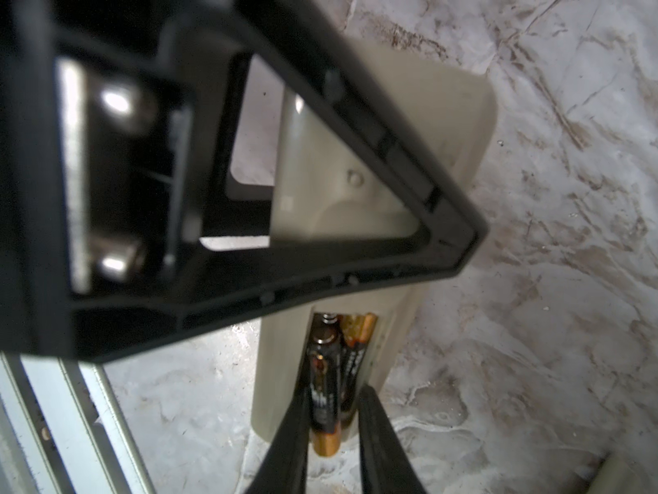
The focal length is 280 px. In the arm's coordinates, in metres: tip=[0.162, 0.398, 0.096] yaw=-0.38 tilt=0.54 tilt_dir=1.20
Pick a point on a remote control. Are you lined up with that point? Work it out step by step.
Remote control: pixel (454, 128)
Where the gripper would land: (331, 402)
Gap right in the picture ≈ 0.026 m
Gap up in the picture ≈ 0.070 m
Picture right, in the arm's axes = (cos(yaw), sin(yaw)) = (cos(-0.38), sin(-0.38)) = (0.929, -0.371)
Picture up, in the arm's axes = (-sin(yaw), cos(yaw)) = (0.371, 0.929)
Move = gap right * picture right + gap up * picture up = 0.026 * (0.929, -0.371) + 0.070 * (0.371, 0.929) = (0.050, 0.055) m
Goal = tip + move = (0.162, 0.398) + (0.050, 0.055) = (0.212, 0.453) m
Distance to move = sqrt(0.050^2 + 0.055^2) = 0.074 m
Lined up (within 0.02 m)? 0.074 >= 0.02, so no
